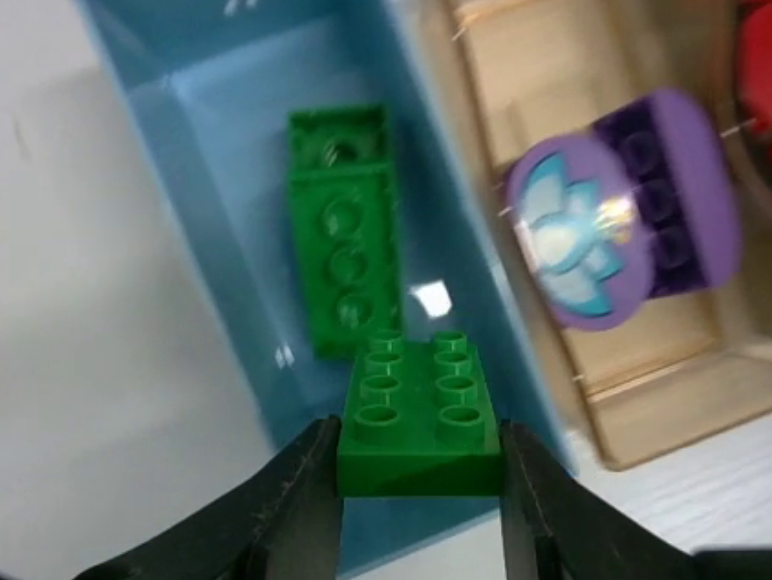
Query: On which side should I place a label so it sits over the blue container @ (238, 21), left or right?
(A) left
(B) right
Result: (A) left
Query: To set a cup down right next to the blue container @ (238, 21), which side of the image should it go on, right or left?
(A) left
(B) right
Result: (A) left
